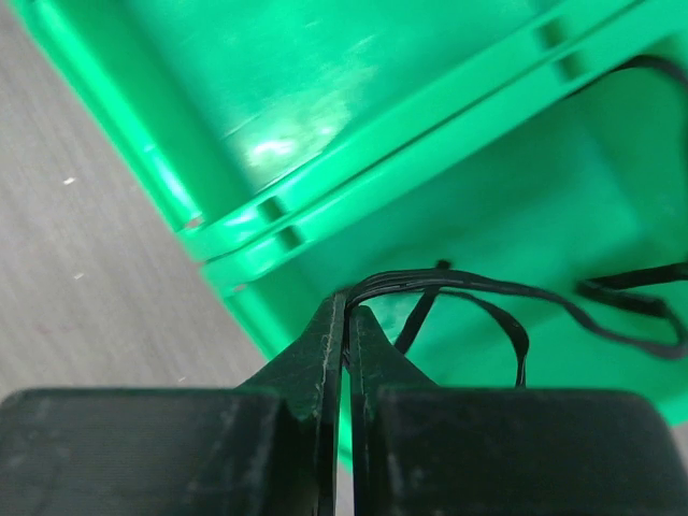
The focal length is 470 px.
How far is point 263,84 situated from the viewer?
20.2 cm

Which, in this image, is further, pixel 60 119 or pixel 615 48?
pixel 60 119

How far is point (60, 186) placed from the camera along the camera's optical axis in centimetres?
23.1

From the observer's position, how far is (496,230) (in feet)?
0.684

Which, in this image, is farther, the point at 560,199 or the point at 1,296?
the point at 1,296

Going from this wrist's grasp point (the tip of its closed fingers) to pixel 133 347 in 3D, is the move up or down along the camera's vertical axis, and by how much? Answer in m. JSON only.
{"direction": "down", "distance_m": 0.031}

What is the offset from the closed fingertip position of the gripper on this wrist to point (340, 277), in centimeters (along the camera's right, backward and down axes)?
(-0.2, -7.3, -0.8)

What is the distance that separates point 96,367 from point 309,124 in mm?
180

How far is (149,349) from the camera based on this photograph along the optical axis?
0.253 m

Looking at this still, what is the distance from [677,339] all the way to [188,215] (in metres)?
0.184

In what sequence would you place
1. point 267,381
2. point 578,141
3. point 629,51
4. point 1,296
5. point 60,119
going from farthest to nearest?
1. point 1,296
2. point 60,119
3. point 578,141
4. point 629,51
5. point 267,381

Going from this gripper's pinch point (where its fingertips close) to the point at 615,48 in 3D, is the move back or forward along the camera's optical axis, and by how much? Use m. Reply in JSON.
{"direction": "back", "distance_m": 0.033}

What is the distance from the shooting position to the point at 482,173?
0.202 metres

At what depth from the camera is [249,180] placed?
0.701ft

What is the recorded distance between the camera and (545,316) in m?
0.215

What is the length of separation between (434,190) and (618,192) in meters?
0.079

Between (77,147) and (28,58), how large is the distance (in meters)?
0.043

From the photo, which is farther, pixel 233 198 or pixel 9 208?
pixel 9 208

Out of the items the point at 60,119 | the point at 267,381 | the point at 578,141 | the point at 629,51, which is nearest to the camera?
the point at 267,381

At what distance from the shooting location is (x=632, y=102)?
0.486ft

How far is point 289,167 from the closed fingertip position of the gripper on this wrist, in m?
0.088

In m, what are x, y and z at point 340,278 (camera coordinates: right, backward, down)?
(-0.002, -0.222, 0.010)

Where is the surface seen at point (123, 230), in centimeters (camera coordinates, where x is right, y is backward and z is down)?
(-11.0, -23.4, -1.4)

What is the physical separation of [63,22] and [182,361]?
0.166 metres

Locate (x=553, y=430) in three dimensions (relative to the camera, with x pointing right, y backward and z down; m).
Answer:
(0.015, -0.032, 0.012)

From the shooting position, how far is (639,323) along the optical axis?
7.02 inches

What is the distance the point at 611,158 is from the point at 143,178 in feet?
0.626
